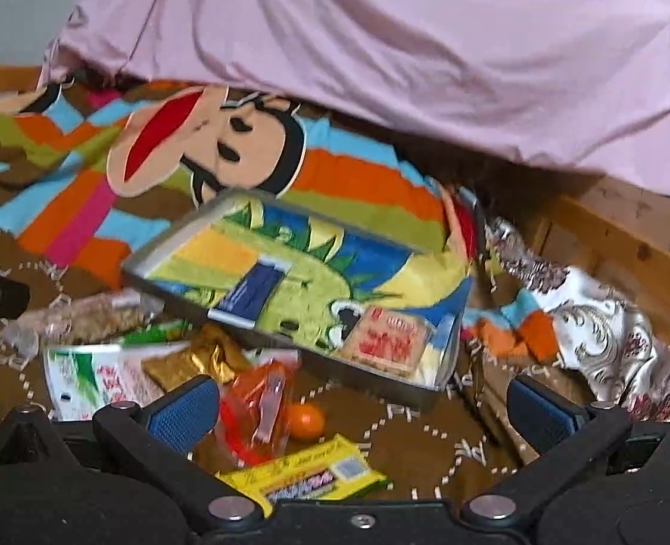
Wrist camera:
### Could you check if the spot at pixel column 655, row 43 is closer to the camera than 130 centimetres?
yes

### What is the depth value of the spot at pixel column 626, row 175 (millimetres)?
I'd say 648 millimetres.

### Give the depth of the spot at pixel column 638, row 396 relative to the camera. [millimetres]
Its depth is about 303 millimetres.

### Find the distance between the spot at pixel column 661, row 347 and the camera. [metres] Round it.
0.38 metres from the camera.

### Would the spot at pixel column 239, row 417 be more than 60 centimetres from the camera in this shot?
no

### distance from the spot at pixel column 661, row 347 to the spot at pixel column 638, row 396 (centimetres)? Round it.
Somewhere around 12 centimetres.

